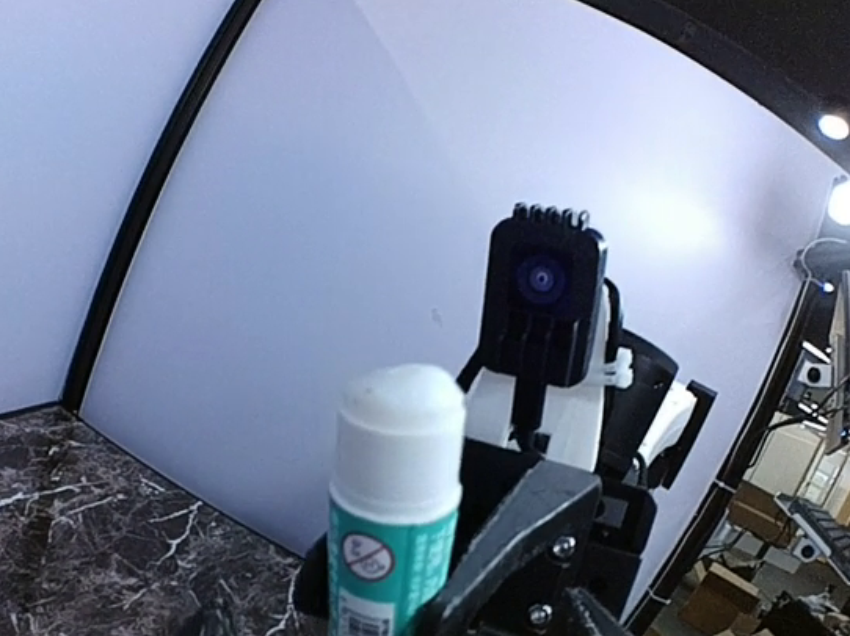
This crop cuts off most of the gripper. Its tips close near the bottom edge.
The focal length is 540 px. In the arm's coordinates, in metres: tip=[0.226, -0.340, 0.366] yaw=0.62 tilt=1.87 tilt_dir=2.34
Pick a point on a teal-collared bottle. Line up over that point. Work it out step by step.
Teal-collared bottle: at (395, 484)
Going straight down, the gripper lands at: (398, 622)
Gap right in the image ≈ -0.014 m
Gap up in the image ≈ -0.010 m (measured in the arm's xy plane; from this camera angle, the point appears above the landing spot)
Image right, in the arm's axes = (cos(yaw), sin(yaw)) = (cos(0.62), sin(0.62)) = (0.814, 0.581)
Image up, in the arm's axes = (-sin(yaw), cos(yaw)) = (-0.581, 0.814)
Move = gap right × image right + gap up × image up = -0.014 × (0.814, 0.581) + (-0.010) × (-0.581, 0.814) = (-0.006, -0.016) m
New position = tip + move = (0.226, -0.340) + (-0.006, -0.016) = (0.220, -0.356) m
Length of the move = √((-0.006)² + (-0.016)²) = 0.017 m
Lined up before moving (within 0.02 m)? 0.017 < 0.02, so yes
